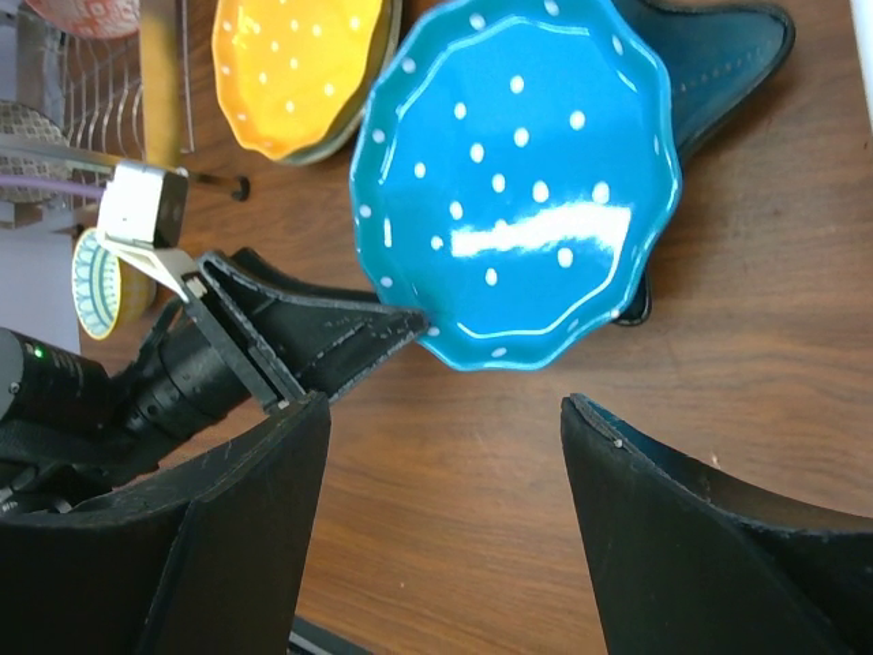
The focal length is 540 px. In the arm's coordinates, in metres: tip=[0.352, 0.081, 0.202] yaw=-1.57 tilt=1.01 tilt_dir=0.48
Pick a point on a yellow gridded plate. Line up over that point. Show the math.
Yellow gridded plate: pixel (289, 57)
Going straight down, the gripper lands at: (641, 360)
Error right in the picture ≈ -0.260 m
Error up in the picture ≈ 0.228 m
Picture right, in the arm's axes = (cos(yaw), sin(yaw)) = (cos(-1.57), sin(-1.57)) = (0.001, -1.000)
Picture up, in the arm's axes = (-sin(yaw), cos(yaw)) = (1.000, 0.001)
Move = error right × picture right + error up × picture up = -0.260 × (0.001, -1.000) + 0.228 × (1.000, 0.001) = (0.228, 0.260) m
Target = tip + move = (0.352, 0.081) + (0.228, 0.260) = (0.580, 0.341) m
Distance to move = √(0.228² + 0.260²) = 0.346 m
Lined up already (within 0.02 m)? 0.346 ≥ 0.02, so no
